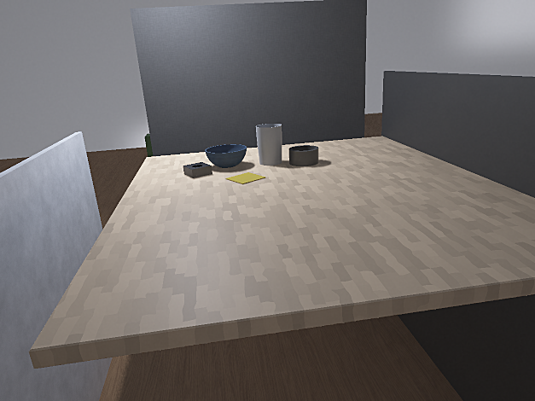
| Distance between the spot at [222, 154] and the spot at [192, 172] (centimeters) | 11 |
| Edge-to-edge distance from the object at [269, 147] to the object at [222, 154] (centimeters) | 4 |
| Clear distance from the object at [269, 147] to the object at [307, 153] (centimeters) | 2 |
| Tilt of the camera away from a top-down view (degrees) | 71 |
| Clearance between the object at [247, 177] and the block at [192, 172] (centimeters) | 8 |
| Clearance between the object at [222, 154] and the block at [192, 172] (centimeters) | 2 |
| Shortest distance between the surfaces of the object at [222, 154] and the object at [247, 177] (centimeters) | 8 |
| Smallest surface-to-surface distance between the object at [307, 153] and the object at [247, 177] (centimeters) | 15 |
